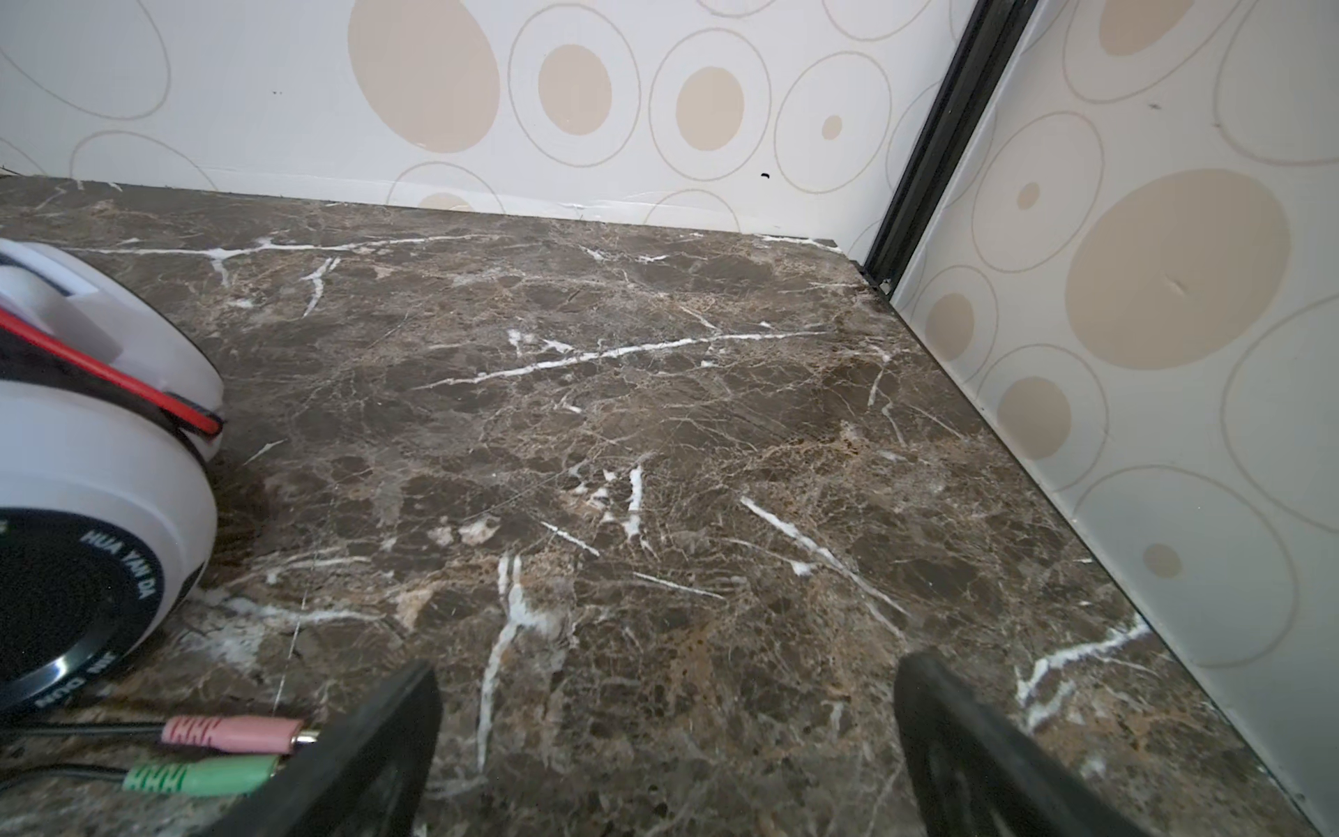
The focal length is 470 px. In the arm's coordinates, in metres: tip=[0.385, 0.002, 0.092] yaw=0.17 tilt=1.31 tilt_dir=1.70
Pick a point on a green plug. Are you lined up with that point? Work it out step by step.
Green plug: at (230, 774)
Going straight down, the gripper lands at: (632, 789)
Offset right in the picture: about -0.119 m
Offset up in the picture: about 0.001 m
Picture right, in the arm's axes = (cos(yaw), sin(yaw)) = (cos(0.17), sin(0.17)) = (0.986, 0.169)
Picture up, in the arm's axes = (-sin(yaw), cos(yaw)) = (-0.169, 0.986)
Move = offset right * picture right + offset up * picture up = -0.119 * (0.986, 0.169) + 0.001 * (-0.169, 0.986) = (-0.118, -0.019) m
New position = tip + move = (0.385, 0.002) + (-0.118, -0.019) = (0.267, -0.017) m
Length of the move = sqrt((-0.118)^2 + (-0.019)^2) = 0.120 m
Lined up (within 0.02 m)? 0.120 >= 0.02, so no
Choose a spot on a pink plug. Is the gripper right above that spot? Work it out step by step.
Pink plug: at (244, 734)
Going straight down, the gripper lands at: (632, 789)
Offset right in the picture: about -0.121 m
Offset up in the picture: about 0.011 m
Picture right, in the arm's axes = (cos(yaw), sin(yaw)) = (cos(0.17), sin(0.17)) = (0.986, 0.169)
Picture up, in the arm's axes = (-sin(yaw), cos(yaw)) = (-0.169, 0.986)
Move = offset right * picture right + offset up * picture up = -0.121 * (0.986, 0.169) + 0.011 * (-0.169, 0.986) = (-0.121, -0.010) m
New position = tip + move = (0.385, 0.002) + (-0.121, -0.010) = (0.264, -0.008) m
Length of the move = sqrt((-0.121)^2 + (-0.010)^2) = 0.121 m
Lined up (within 0.02 m)? 0.121 >= 0.02, so no
